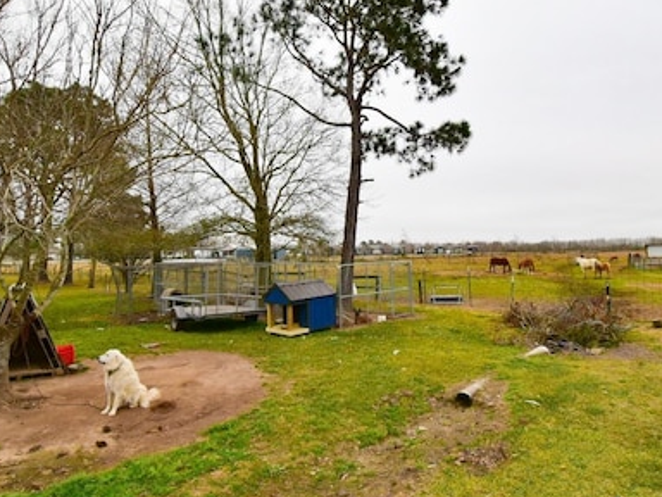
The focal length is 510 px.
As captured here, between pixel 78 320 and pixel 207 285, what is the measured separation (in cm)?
503

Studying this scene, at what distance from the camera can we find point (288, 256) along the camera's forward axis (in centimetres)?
1870

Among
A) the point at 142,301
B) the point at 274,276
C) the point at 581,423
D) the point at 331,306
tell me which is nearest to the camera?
the point at 581,423

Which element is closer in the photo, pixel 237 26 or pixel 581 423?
pixel 581 423

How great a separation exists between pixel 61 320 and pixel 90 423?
503 inches

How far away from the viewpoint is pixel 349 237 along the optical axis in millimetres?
16189

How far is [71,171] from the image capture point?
8367mm

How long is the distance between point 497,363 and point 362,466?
5.00 meters

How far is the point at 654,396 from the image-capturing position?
294 inches

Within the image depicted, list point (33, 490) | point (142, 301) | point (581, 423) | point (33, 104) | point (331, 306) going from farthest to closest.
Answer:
point (142, 301), point (331, 306), point (33, 104), point (581, 423), point (33, 490)

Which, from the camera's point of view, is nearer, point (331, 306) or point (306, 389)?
point (306, 389)

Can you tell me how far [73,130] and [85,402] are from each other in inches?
162

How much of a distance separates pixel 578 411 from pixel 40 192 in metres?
8.20

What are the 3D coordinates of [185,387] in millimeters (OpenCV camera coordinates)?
(-2331, 2258, 8781)

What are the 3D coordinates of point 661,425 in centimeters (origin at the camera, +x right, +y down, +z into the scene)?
(433, 231, 629)

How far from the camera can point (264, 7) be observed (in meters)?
15.9

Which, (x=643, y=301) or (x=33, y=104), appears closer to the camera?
(x=33, y=104)

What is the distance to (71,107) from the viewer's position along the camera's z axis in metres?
7.92

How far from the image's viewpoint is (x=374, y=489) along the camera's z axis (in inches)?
201

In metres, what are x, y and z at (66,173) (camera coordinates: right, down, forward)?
(-3.81, -1.12, 7.89)

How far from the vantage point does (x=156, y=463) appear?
227 inches

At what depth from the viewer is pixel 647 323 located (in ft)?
44.6

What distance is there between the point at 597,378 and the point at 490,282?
2169 centimetres
